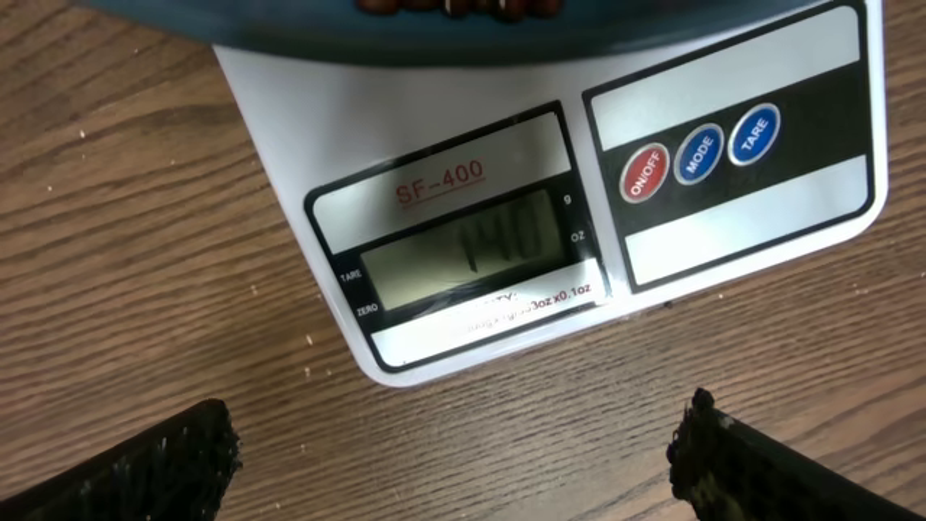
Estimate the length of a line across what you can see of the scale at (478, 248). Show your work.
Actual size ≈ 15.6 cm
Edges: (286, 218), (885, 174)
Size in the image = √((885 - 286)² + (218 - 174)²) = 601 px
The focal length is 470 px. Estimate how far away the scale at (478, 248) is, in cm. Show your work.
Distance from the camera = focal length · actual size / size in the image = 470 · 15.6 / 601 = 12.2 cm
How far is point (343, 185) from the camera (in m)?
0.117
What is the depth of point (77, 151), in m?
0.135
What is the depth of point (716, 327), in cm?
14.8
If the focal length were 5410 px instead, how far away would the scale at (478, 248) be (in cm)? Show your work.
Distance from the camera = focal length · actual size / size in the image = 5410 · 15.6 / 601 = 140.4 cm
